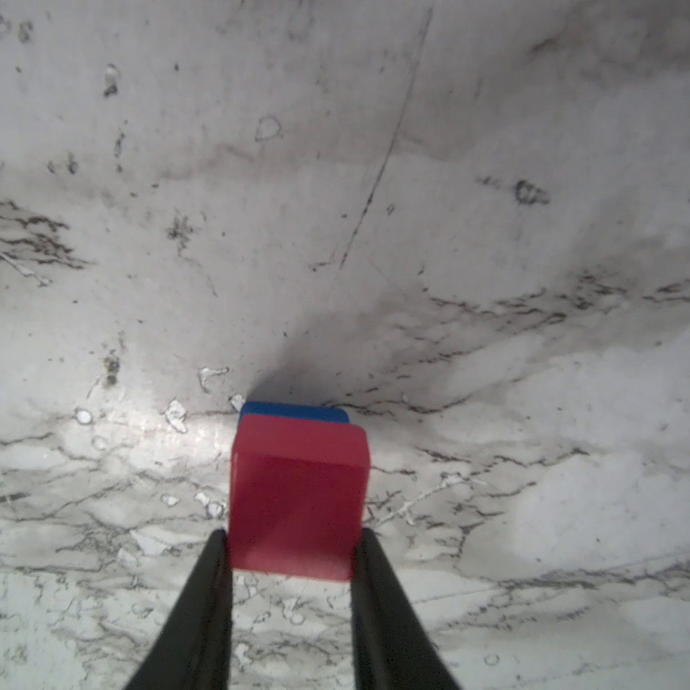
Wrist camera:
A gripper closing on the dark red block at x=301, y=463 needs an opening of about three centimetres.
